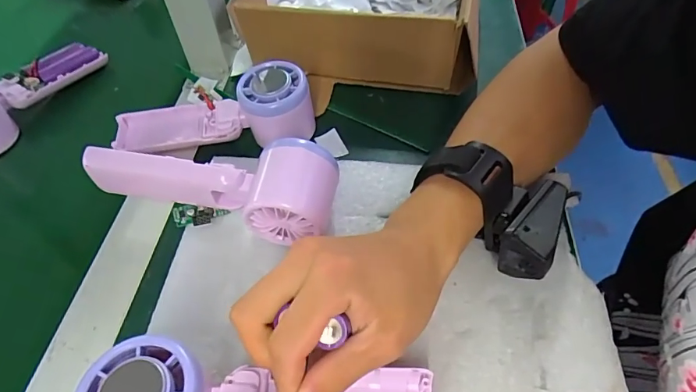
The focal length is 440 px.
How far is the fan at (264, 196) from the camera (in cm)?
30.7
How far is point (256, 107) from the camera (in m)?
0.335
